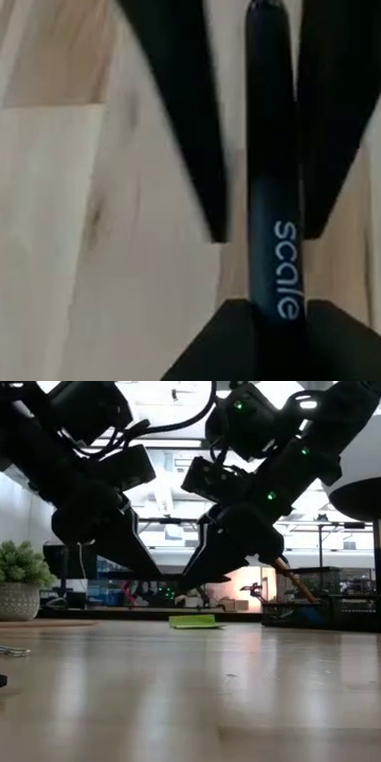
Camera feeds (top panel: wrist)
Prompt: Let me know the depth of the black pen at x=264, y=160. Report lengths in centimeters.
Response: 10.9 centimeters.

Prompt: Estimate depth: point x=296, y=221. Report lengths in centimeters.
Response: 10.4 centimeters.

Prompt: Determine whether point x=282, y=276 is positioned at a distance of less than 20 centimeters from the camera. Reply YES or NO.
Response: YES.

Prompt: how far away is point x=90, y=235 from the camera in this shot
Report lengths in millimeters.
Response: 200 millimeters.

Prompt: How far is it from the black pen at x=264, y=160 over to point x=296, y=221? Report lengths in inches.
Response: 0.5 inches.

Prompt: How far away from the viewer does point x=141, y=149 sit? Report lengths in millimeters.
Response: 211 millimeters.

